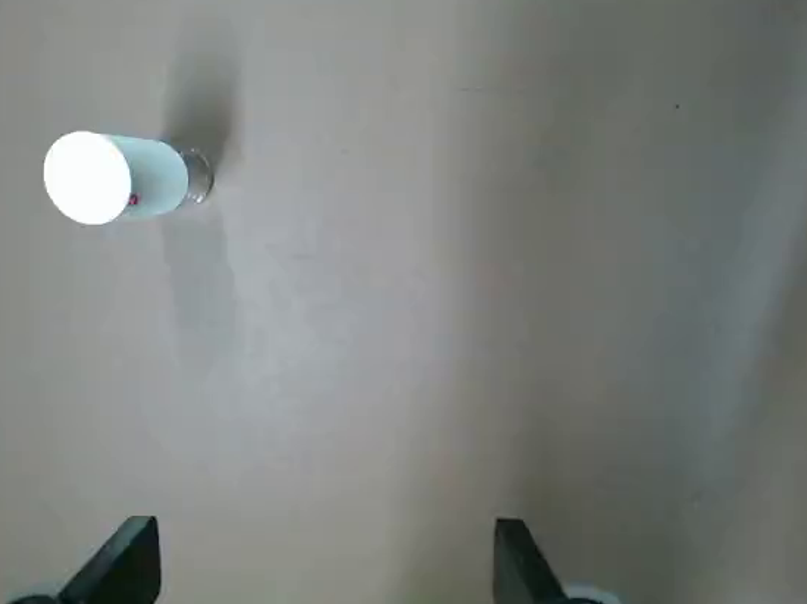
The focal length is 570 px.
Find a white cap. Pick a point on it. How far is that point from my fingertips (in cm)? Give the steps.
Where the fingertips would meet: at (331, 526), depth ≈ 15.6 cm
White cap: at (88, 180), depth ≈ 37.4 cm
Ahead = object depth - fingertip depth = 37.4 - 15.6 = 21.8 cm
Right of the fingertips ≈ -17.1 cm
Down from the fingertips ≈ -15.7 cm
Total distance = √(ahead² + right² + down²) = √(21.8² + (-17.1)² + (-15.7)²) = 31.8 cm
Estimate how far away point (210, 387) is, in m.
0.60
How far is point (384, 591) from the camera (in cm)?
66.7
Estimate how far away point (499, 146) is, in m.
0.52
